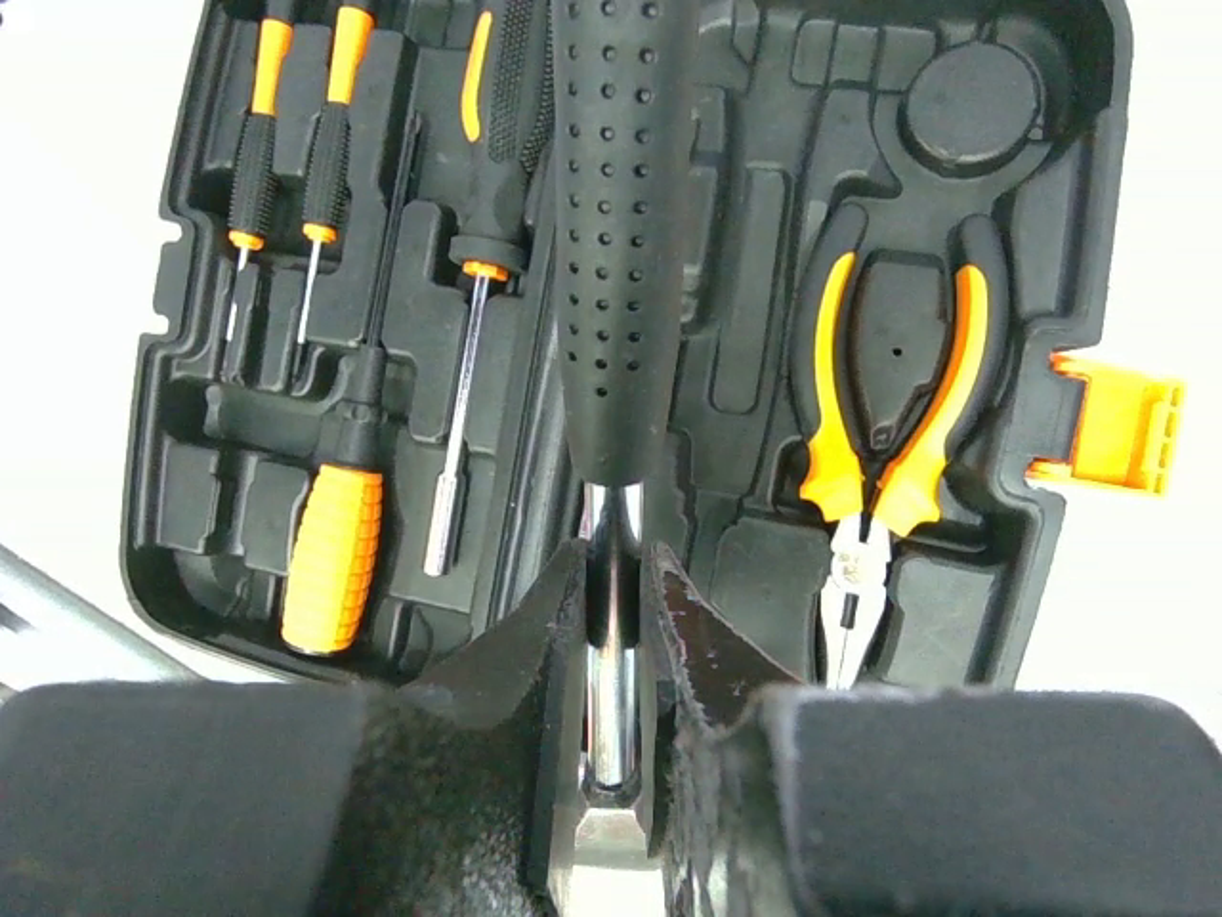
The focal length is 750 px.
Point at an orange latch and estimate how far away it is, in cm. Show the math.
Location: (1131, 409)
Endpoints: (1095, 485), (1121, 370)
Size in pixels = √((1121 - 1095)² + (485 - 370)²) = 118 px
Actual size ≈ 3.5 cm
Depth = focal length · actual size / size in pixels = 750 · 3.5 / 118 = 22.2 cm
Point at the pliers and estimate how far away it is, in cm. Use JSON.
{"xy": [871, 516], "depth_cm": 21.9}
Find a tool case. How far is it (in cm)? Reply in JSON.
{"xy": [927, 115], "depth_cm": 21.8}
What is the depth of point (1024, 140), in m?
0.214
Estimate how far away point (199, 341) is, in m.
0.262
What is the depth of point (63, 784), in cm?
3.1
